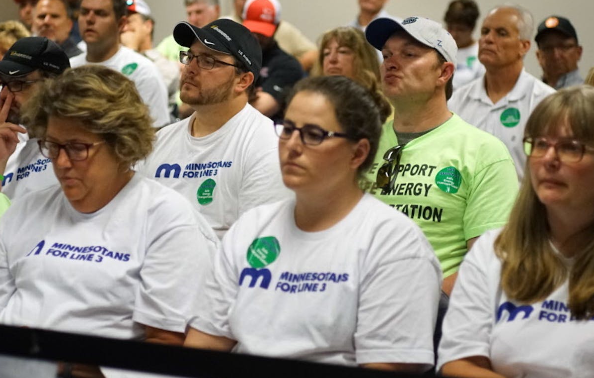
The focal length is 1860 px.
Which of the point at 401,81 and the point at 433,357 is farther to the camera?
the point at 401,81

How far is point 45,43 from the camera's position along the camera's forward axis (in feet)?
23.2

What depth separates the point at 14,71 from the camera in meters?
6.89

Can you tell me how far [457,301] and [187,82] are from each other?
8.39 feet

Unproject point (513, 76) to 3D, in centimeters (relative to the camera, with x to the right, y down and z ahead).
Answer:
(108, -56, 930)

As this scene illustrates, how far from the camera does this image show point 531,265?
3940 millimetres

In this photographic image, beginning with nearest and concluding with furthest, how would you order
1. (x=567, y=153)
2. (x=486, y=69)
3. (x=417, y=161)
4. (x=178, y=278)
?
1. (x=567, y=153)
2. (x=178, y=278)
3. (x=417, y=161)
4. (x=486, y=69)

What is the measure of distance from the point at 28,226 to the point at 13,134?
85.0 inches

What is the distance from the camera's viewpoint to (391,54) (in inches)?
246

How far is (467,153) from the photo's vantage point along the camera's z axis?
18.8 ft

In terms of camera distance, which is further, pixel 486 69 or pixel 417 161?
pixel 486 69

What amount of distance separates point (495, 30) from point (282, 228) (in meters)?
5.47

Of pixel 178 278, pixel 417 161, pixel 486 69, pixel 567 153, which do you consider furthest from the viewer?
pixel 486 69

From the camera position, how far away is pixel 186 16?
1655cm

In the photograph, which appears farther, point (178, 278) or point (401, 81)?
point (401, 81)

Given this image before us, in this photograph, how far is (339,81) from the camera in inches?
175

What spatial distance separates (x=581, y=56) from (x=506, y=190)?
8.25 metres

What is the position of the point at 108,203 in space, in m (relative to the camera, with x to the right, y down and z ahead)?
(-0.49, 0.04, 4.83)

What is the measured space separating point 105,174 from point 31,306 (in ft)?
1.29

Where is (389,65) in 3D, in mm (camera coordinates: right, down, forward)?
(307, -408, 6181)

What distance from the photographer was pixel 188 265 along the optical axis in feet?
15.3

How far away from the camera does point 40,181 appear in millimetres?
6581

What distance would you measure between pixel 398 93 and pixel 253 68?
2.73ft
